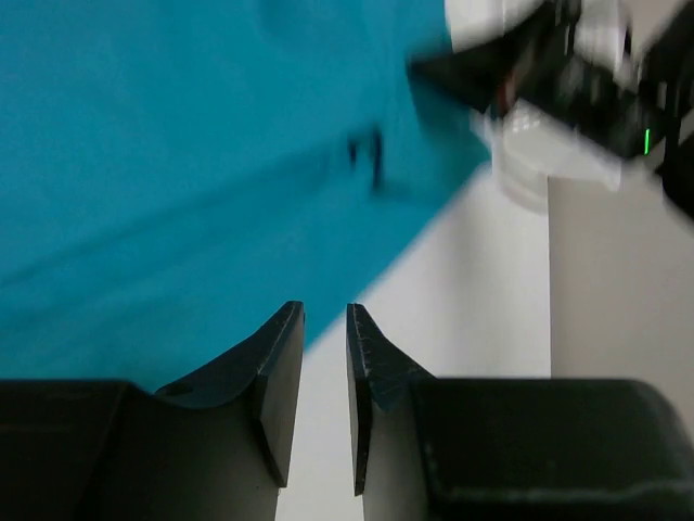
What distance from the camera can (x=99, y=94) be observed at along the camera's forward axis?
185mm

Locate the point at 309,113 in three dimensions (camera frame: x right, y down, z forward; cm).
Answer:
(-1.9, -10.1, 28.4)

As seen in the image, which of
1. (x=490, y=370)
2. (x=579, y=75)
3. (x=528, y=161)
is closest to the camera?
(x=579, y=75)

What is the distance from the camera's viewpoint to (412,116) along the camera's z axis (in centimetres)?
38.1

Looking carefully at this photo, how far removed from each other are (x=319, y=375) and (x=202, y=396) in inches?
8.88

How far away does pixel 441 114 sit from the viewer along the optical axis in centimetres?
41.7

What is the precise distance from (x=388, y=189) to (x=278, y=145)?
0.119 meters

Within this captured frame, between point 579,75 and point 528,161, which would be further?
point 528,161

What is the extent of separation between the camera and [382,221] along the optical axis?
0.343 meters

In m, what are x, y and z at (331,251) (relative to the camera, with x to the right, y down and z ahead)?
(-0.005, -0.009, 0.298)

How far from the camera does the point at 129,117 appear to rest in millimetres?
195

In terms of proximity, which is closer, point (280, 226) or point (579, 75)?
point (280, 226)

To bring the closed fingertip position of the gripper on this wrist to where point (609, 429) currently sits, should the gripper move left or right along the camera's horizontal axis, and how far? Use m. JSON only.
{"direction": "right", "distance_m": 0.025}

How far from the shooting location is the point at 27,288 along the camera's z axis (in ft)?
0.541

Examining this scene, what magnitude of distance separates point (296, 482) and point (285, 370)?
20.6 cm

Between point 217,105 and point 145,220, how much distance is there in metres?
0.076

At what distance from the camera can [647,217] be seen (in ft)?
2.163

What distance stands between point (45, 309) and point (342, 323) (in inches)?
7.21

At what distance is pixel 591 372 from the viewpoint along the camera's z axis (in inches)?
27.79

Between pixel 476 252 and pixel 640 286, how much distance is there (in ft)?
1.210

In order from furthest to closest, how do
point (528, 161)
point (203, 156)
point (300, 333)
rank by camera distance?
point (528, 161)
point (203, 156)
point (300, 333)

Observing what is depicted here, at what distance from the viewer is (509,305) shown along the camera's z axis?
0.563 metres

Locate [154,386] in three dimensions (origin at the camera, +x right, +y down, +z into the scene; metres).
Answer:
(-0.088, 0.059, 0.203)

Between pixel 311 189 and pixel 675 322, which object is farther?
pixel 675 322

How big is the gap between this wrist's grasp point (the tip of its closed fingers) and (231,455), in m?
0.094

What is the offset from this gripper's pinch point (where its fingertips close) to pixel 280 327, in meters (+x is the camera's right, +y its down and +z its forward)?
(-0.010, 0.000, -0.035)

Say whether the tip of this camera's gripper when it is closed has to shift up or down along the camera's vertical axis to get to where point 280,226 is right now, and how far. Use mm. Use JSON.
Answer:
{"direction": "up", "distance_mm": 40}
